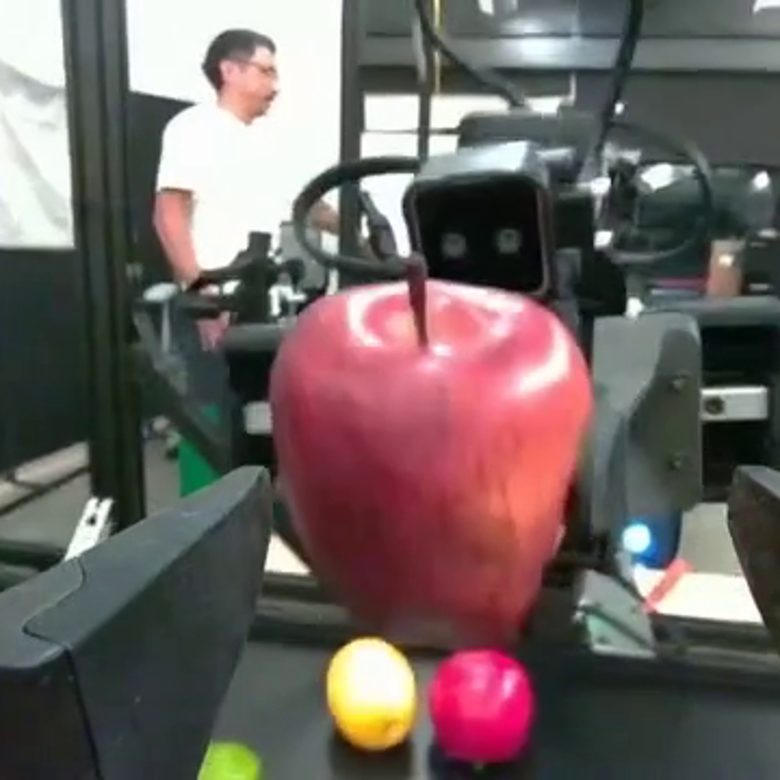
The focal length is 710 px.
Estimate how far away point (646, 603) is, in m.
0.579
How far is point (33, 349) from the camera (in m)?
2.999
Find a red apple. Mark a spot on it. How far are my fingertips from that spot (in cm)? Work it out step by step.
Where the fingertips would meet: pixel (520, 506), depth ≈ 10.9 cm
Red apple: pixel (434, 393), depth ≈ 12.0 cm
Forward = object depth − fingertip depth = 12.0 − 10.9 = 1.1 cm
Right of the fingertips ≈ -1.3 cm
Down from the fingertips ≈ -1.7 cm
Distance = √(forward² + right² + down²) = √(1.1² + (-1.3)² + (-1.7)²) = 2.4 cm
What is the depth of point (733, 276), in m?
3.712
